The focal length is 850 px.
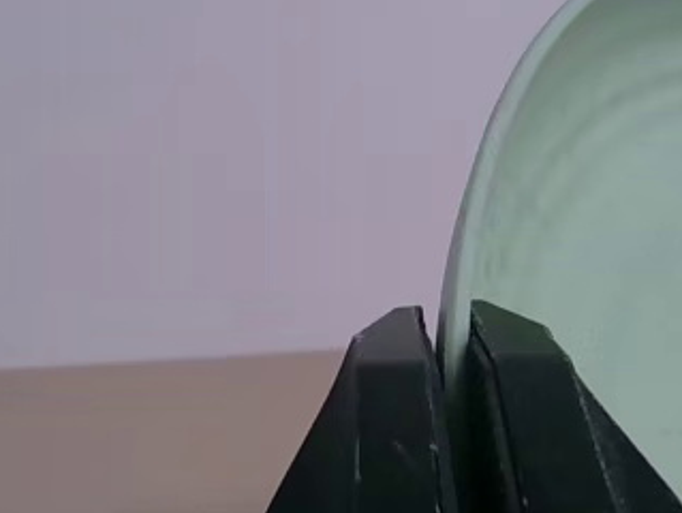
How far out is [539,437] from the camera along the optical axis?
0.229ft

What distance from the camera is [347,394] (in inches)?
2.93

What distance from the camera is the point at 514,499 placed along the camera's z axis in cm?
6.6

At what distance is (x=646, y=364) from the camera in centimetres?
12.7

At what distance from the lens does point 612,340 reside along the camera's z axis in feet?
0.415

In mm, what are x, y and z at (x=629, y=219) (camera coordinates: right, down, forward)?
(47, -6, 136)

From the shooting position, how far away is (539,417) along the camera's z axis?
72 mm

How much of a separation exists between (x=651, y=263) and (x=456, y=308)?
0.058 m

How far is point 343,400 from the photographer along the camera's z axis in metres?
0.074

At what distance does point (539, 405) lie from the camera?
7.3 centimetres

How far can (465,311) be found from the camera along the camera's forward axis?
9.0 centimetres

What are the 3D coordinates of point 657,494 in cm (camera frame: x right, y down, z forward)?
(2.5, 1.9, 6.6)

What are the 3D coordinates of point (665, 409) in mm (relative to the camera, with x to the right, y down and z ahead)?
(48, 23, 125)
